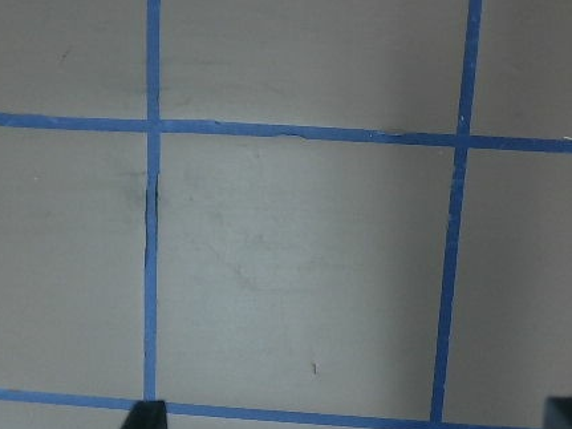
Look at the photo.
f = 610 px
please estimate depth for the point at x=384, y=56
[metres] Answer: ~0.458 metres
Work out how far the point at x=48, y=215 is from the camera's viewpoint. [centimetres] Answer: ~50.5 centimetres
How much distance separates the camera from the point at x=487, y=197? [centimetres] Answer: ~47.2 centimetres
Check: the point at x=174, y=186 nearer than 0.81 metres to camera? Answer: Yes
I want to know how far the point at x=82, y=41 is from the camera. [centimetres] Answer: ~47.4 centimetres
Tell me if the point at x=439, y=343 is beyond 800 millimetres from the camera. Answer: No
